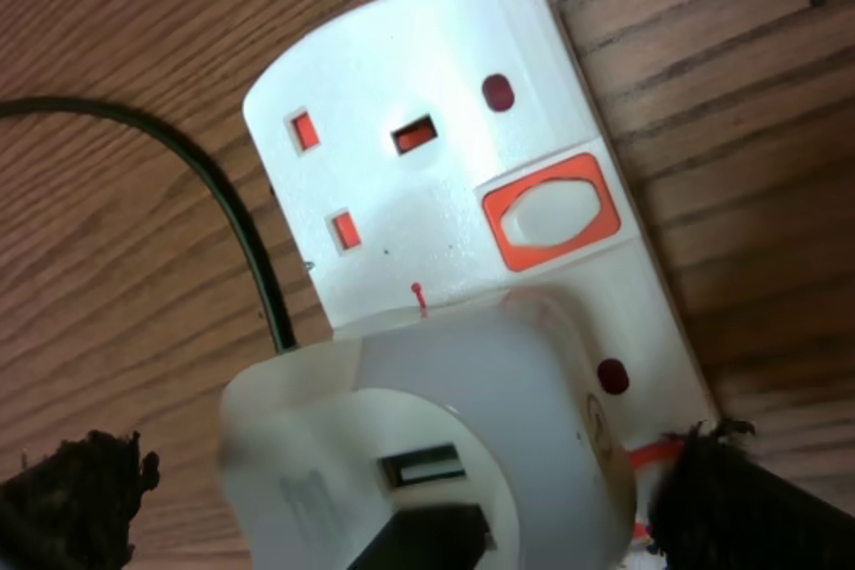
Prompt: Up or down in my own frame, to aim at the white plug at pixel column 430, row 418?
Response: Up.

Prompt: in gripper frame, up/down to the switch at pixel column 551, row 215?
Response: Up by 3.8cm.

Prompt: How far forward is the socket at pixel column 430, row 163, measured from the fingertips along where the gripper points?
Response: Approx. 3.0cm.

Prompt: how much to nudge the hand left or right for the white plug at pixel column 430, row 418
Response: Right by 0.3cm.

Prompt: Right or left: which way to slide the gripper toward the switch at pixel column 551, row 215?
Response: Right.

Prompt: Per the end effector's camera, does it need to go up or down to point at the socket at pixel column 430, row 163?
Response: Up.

Prompt: From the fingertips, how far forward (along the gripper axis) is the switch at pixel column 551, row 215?
Response: Approx. 2.1cm.

Prompt: Depth of the white plug at pixel column 430, row 418 from the viewer?
Response: Approx. 7.5cm.

